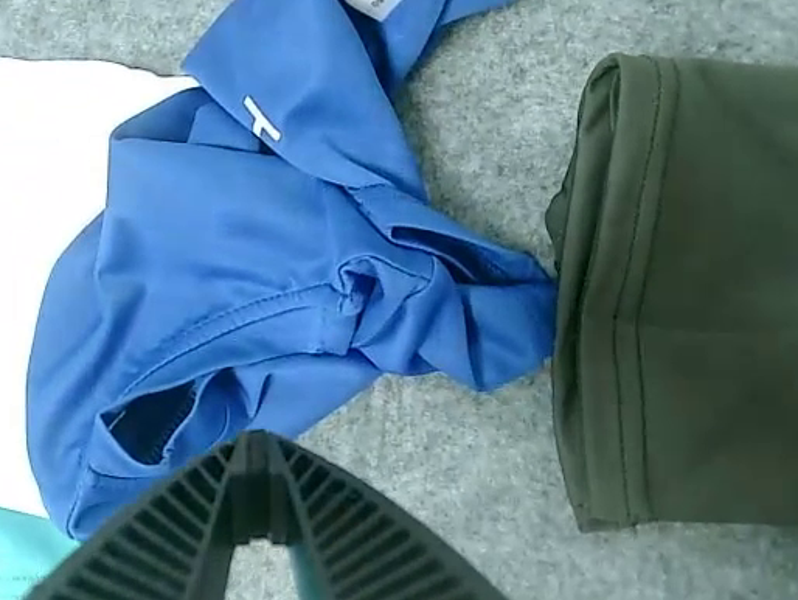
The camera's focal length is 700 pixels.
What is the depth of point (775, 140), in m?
0.232
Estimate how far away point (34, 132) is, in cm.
30.1
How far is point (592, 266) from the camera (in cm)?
23.7
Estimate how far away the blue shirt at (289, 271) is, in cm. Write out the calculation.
Actual size ~ 14.8 cm
Opposite edges: (203, 36), (338, 405)
Apparent size = sqrt((338 - 203)**2 + (405 - 36)**2) = 393 px
Depth = focal length * actual size / apparent size = 700 * 14.8 / 393 = 26.4 cm
